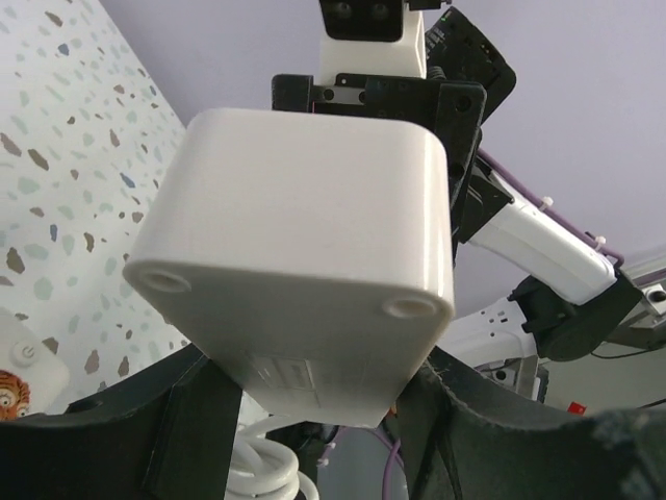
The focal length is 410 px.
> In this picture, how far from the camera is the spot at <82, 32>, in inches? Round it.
The camera is 19 in from the spot at <82, 32>.
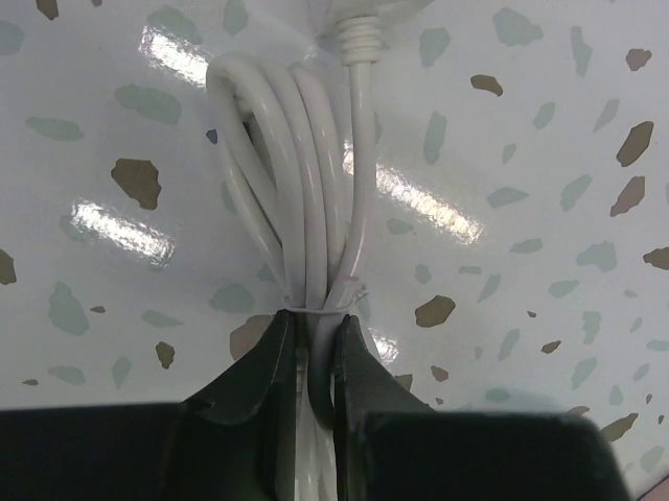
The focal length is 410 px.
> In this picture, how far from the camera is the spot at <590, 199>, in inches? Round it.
The camera is 7 in from the spot at <590, 199>.
